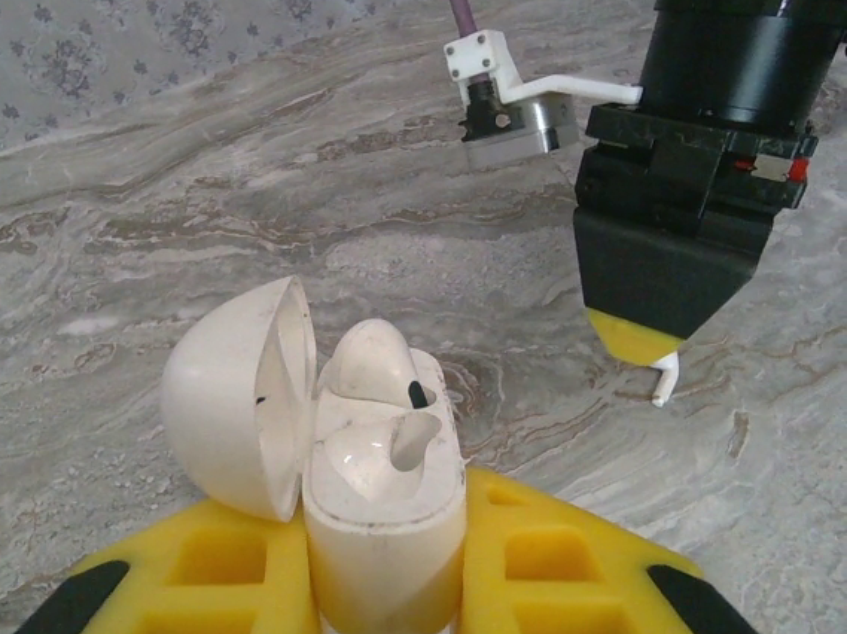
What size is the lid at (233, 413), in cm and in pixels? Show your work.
Physical span ~ 2.8 cm
Edge pixels: (220, 501), (253, 291)
Span in pixels = sqrt((253 - 220)**2 + (501 - 291)**2) = 213 px
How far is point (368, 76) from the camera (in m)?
0.511
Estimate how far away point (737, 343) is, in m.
0.273
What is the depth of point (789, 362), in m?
0.263
